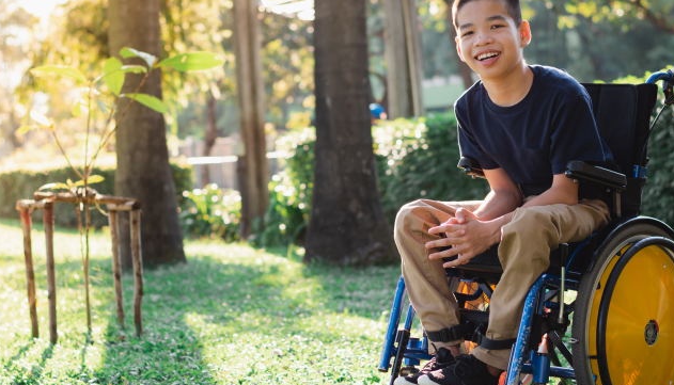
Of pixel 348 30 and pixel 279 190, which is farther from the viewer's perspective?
pixel 279 190

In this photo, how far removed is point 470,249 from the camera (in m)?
2.59

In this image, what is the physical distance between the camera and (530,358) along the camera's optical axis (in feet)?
8.39

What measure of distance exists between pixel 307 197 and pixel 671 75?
6747 mm

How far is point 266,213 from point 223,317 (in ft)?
16.4

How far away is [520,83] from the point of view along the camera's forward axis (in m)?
2.86

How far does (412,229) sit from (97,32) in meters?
7.67

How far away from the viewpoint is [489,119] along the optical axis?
9.73ft

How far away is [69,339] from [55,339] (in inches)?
6.0

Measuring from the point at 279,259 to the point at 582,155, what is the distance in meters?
5.89

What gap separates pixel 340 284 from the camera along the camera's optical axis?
21.2 feet

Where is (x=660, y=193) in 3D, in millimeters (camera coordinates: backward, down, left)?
(-6011, 9, -2816)

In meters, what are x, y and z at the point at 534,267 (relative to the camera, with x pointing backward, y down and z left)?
(-2.47, 0.27, -0.71)

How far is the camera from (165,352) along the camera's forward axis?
395 centimetres

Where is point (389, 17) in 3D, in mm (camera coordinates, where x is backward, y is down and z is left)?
(-10870, -2757, -823)

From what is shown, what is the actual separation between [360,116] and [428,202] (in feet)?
14.9

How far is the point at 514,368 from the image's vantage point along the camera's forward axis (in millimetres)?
2394

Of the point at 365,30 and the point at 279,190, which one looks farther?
the point at 279,190

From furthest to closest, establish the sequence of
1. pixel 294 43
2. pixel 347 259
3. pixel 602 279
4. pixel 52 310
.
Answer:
pixel 294 43 → pixel 347 259 → pixel 52 310 → pixel 602 279

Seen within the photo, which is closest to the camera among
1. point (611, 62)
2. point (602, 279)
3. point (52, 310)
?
point (602, 279)

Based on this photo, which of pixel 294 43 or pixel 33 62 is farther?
pixel 294 43

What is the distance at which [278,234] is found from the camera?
32.1 ft

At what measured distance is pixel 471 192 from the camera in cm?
740
